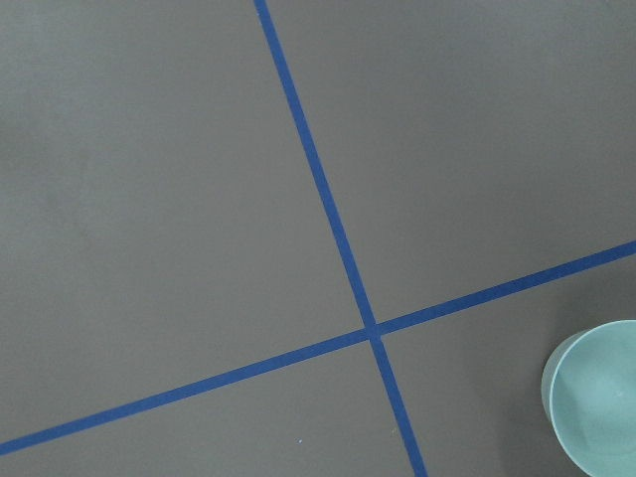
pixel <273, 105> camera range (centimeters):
38.8
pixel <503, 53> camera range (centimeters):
37.8
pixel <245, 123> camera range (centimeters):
38.9
